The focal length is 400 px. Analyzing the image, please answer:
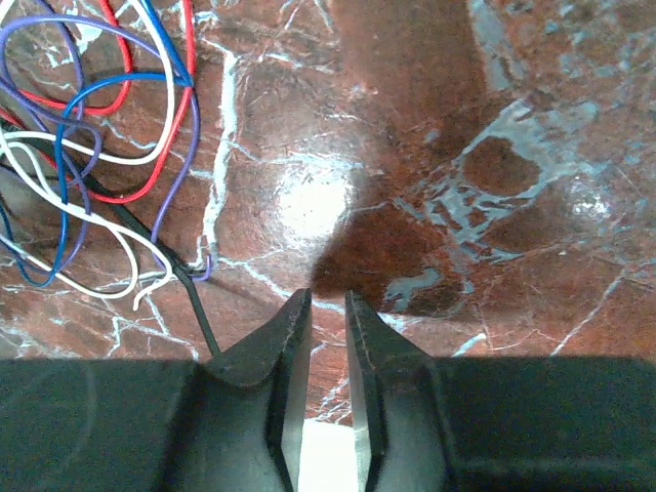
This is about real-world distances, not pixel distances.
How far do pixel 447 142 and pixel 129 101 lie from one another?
106mm

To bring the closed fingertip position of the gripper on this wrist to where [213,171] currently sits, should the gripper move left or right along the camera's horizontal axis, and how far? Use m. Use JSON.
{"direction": "left", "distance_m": 0.035}

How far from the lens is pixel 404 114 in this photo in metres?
0.111

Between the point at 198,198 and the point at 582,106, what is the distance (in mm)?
123

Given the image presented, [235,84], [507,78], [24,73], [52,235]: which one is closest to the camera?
[507,78]

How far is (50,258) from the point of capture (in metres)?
0.195

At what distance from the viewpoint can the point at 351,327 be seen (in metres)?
0.111

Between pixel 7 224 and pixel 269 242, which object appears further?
pixel 7 224

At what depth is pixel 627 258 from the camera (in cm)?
11.3

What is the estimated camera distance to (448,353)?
0.151 meters

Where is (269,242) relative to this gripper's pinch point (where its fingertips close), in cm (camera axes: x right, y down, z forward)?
(-1.7, -2.0, 0.0)

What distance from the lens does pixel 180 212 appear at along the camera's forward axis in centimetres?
15.4

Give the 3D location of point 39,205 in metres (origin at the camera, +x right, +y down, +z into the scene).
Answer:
(-0.130, -0.019, 0.177)

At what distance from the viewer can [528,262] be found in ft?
0.403

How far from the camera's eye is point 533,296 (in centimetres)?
12.8

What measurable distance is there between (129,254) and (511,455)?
175mm

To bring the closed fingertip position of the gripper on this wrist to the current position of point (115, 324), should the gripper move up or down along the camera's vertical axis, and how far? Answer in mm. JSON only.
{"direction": "down", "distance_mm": 21}

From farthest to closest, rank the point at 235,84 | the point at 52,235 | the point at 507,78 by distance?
the point at 52,235 > the point at 235,84 > the point at 507,78

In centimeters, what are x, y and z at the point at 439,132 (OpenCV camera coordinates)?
(3.0, -3.2, 11.1)

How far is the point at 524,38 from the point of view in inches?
3.71

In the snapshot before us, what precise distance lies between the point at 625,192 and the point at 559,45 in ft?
0.138

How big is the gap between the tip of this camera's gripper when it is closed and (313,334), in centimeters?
2.5

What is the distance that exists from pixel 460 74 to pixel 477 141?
1.8 cm

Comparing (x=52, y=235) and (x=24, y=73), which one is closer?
(x=24, y=73)

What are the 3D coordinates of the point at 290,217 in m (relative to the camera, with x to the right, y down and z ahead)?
(-0.014, -0.011, 0.140)

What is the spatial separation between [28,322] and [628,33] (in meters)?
0.298
